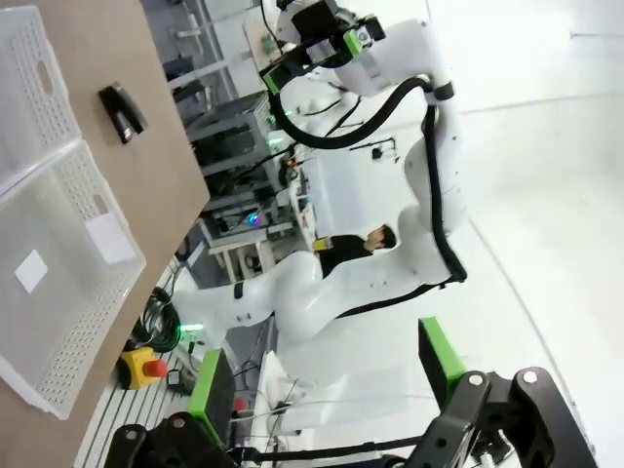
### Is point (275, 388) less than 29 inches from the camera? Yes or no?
No.

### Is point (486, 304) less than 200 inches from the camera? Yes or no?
Yes.

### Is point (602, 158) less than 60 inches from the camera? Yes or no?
No.

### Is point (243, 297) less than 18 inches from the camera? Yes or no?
No.

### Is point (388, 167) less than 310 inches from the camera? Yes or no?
Yes.

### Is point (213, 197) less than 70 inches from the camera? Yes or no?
No.

